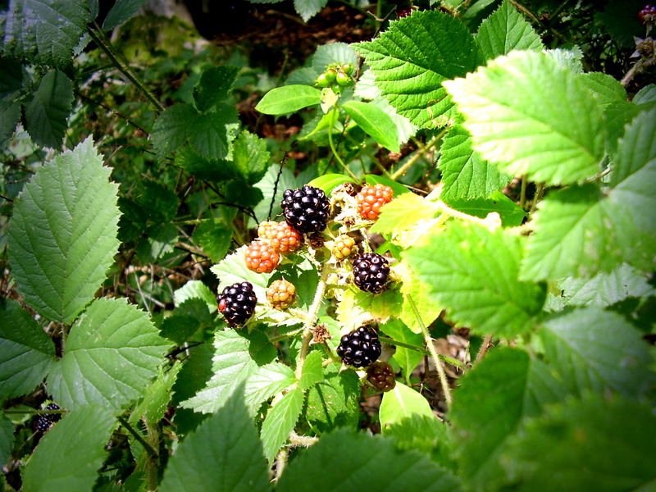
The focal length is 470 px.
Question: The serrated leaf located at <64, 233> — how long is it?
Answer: 3.1 inches.

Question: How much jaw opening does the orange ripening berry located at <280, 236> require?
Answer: 0.5 inches.

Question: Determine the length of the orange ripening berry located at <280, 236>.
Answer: 0.8 inches.

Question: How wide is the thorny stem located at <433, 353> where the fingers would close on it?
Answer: 0.1 inches.

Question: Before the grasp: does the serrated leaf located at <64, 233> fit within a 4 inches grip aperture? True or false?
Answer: True.

